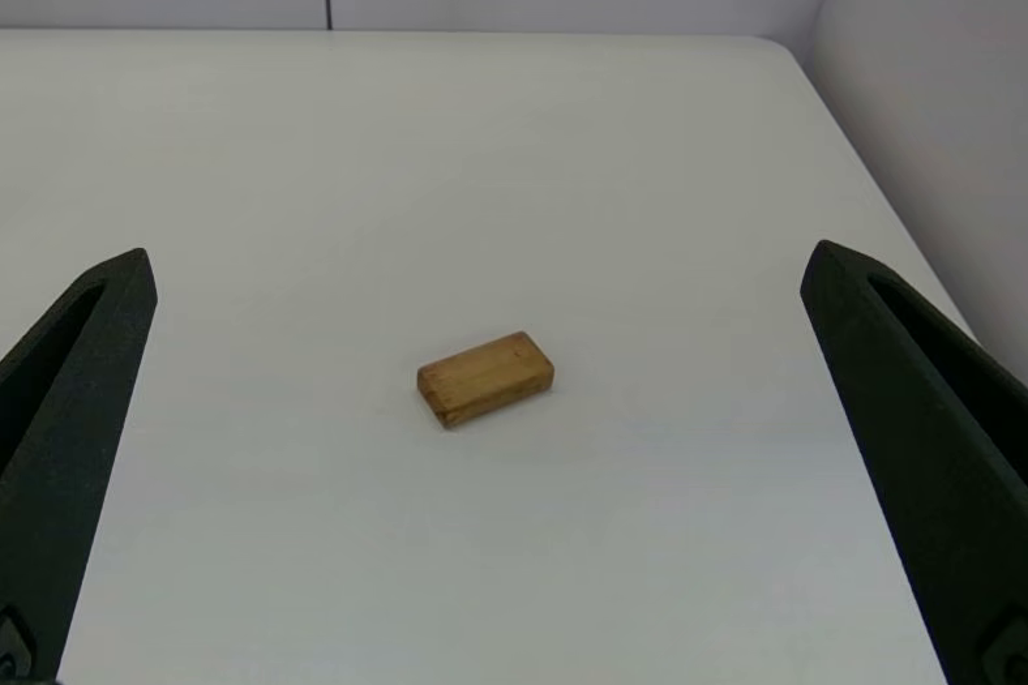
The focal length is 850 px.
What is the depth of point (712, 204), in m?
0.538
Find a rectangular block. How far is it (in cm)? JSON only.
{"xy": [487, 377], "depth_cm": 40.0}
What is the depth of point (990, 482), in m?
0.082
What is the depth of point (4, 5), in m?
0.710
